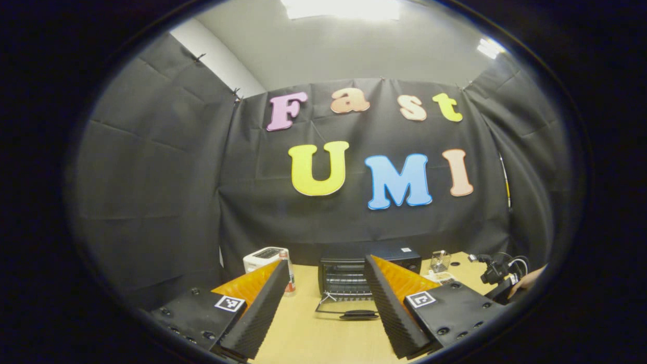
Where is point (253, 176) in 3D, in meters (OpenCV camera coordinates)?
(-0.434, -0.043, 0.973)

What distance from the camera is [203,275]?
616 millimetres

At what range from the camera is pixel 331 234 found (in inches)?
32.99

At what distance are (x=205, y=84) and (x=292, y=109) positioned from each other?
80.7 centimetres

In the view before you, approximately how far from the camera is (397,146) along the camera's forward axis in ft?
2.869

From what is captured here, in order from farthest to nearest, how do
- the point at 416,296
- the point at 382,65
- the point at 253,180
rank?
the point at 382,65, the point at 253,180, the point at 416,296

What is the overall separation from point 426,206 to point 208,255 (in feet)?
4.172

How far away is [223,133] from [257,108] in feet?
1.149

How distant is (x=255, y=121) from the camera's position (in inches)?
43.02

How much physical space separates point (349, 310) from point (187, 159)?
1.150 meters

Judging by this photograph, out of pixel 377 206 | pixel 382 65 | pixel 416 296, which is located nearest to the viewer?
pixel 416 296

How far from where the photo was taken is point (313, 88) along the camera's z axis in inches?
43.08

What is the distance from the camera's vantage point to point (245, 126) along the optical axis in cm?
109.8

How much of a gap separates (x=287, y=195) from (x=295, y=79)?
2377 mm

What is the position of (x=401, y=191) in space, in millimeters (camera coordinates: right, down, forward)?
(414, 57, 812)

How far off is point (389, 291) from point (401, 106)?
1178mm

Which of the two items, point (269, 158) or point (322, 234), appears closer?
point (322, 234)

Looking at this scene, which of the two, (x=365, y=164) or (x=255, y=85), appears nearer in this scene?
(x=365, y=164)

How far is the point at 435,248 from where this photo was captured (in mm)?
708

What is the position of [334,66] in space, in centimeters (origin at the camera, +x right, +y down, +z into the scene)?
(18.4, -200.0, 196.8)

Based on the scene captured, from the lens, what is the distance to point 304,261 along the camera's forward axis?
0.837 meters

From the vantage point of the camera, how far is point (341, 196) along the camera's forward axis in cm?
86.9
